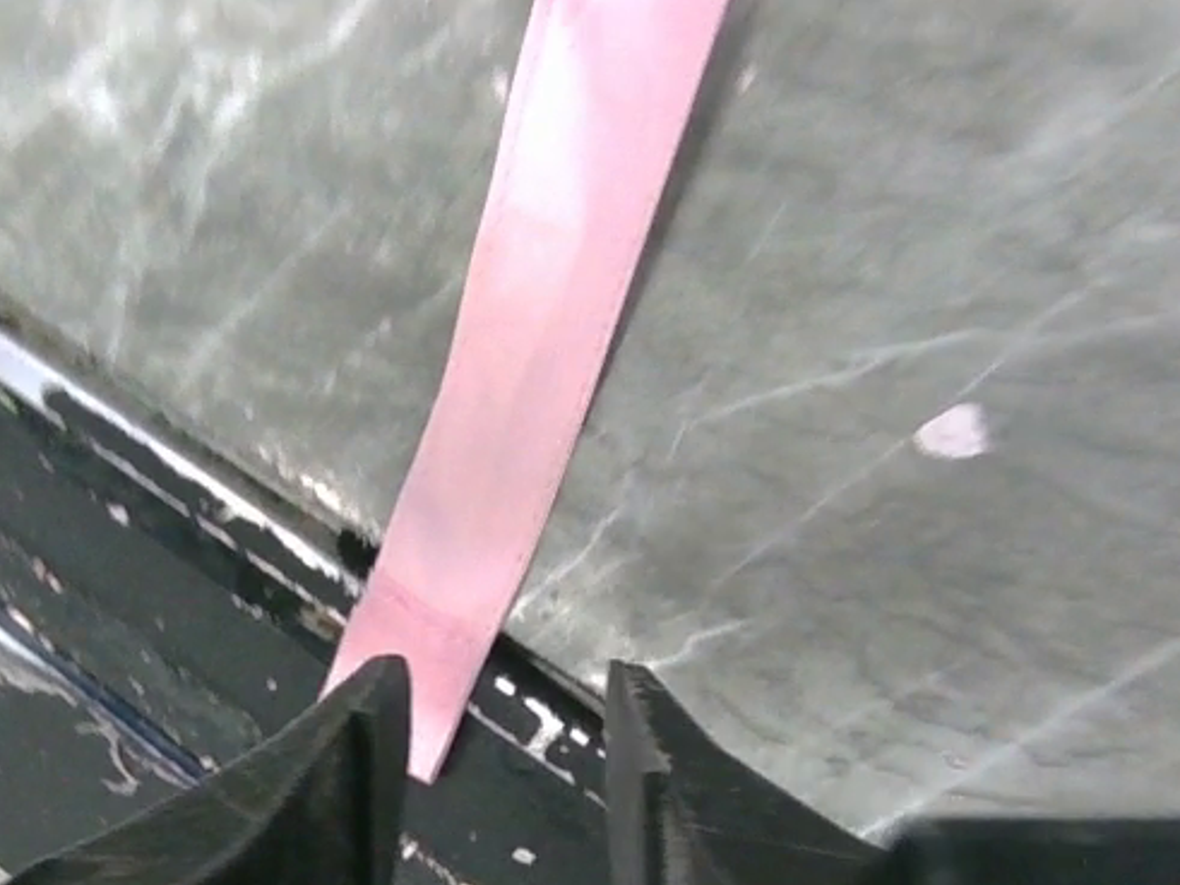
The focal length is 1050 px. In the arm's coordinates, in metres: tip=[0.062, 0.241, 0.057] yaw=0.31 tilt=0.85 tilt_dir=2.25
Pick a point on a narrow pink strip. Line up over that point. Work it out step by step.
Narrow pink strip: pixel (616, 46)
Going straight down, the gripper lands at: (619, 637)
Gap right in the picture ≈ -0.001 m
Gap up in the picture ≈ 0.105 m
Picture right, in the arm's axes = (cos(yaw), sin(yaw)) = (cos(0.31), sin(0.31)) = (0.952, 0.305)
Picture up, in the arm's axes = (-sin(yaw), cos(yaw)) = (-0.305, 0.952)
Move = gap right × picture right + gap up × picture up = -0.001 × (0.952, 0.305) + 0.105 × (-0.305, 0.952) = (-0.033, 0.100) m
Target = tip + move = (0.062, 0.241) + (-0.033, 0.100) = (0.029, 0.341) m
Distance to move = √((-0.033)² + 0.100²) = 0.105 m
Already lined up (within 0.02 m)? 0.105 ≥ 0.02, so no
